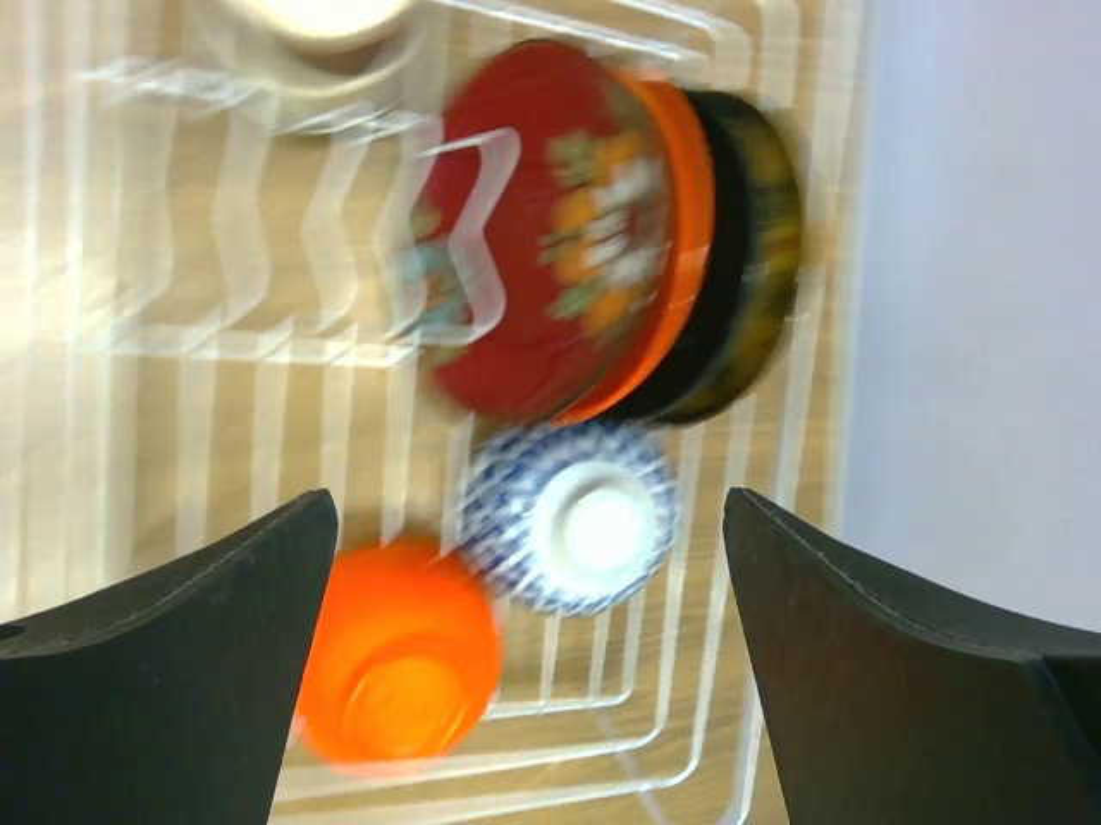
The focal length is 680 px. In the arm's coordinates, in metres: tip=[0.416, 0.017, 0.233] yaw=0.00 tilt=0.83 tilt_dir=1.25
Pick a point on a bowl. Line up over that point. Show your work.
Bowl: at (572, 507)
Going straight down, the gripper lands at: (408, 417)
Gap right in the picture ≈ 0.063 m
Gap up in the picture ≈ -0.038 m
Picture right, in the arm's axes = (cos(yaw), sin(yaw)) = (cos(0.00), sin(0.00)) = (1.000, 0.000)
Picture up, in the arm's axes = (-sin(yaw), cos(yaw)) = (0.000, 1.000)
Move = gap right × picture right + gap up × picture up = 0.063 × (1.000, 0.000) + (-0.038) × (0.000, 1.000) = (0.063, -0.038) m
New position = tip + move = (0.416, 0.017) + (0.063, -0.038) = (0.479, -0.021) m
Length of the move = √(0.063² + (-0.038)²) = 0.074 m
Already lined up (within 0.02 m)? 0.074 ≥ 0.02, so no
